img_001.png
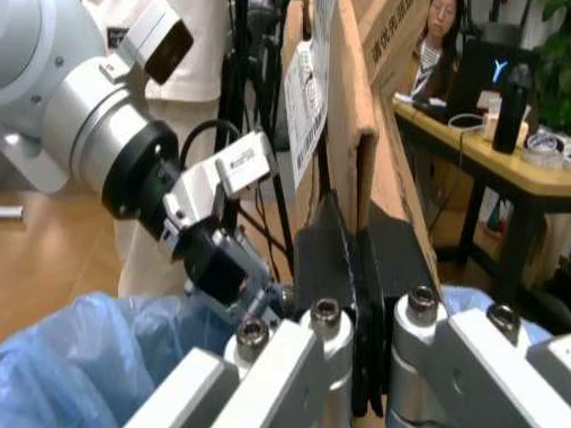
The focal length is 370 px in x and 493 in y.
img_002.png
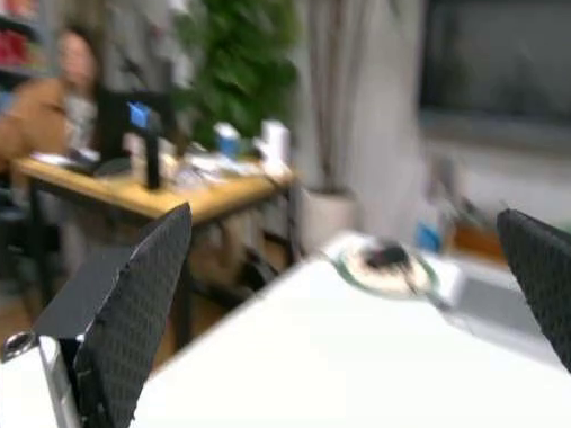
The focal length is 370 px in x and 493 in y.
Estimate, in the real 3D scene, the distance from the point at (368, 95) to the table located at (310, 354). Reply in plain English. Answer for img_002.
The distance from the point at (368, 95) to the table located at (310, 354) is 89.7 inches.
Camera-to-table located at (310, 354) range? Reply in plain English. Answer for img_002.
The table located at (310, 354) lies at roughly 20.5 inches from the camera.
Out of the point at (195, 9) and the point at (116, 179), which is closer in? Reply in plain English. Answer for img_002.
Depth-wise, of the point at (195, 9) and the point at (116, 179), the nearer is the point at (116, 179).
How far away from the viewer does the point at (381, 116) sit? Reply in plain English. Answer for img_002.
The point at (381, 116) lies at roughly 100.5 inches from the camera.
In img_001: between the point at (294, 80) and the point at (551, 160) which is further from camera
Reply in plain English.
Out of the point at (294, 80) and the point at (551, 160), the one further from the camera is the point at (551, 160).
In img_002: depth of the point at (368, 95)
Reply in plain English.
The distance from the camera to the point at (368, 95) is 101.7 inches.
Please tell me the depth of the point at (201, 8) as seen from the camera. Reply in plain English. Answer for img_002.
The depth of the point at (201, 8) is 104.5 inches.
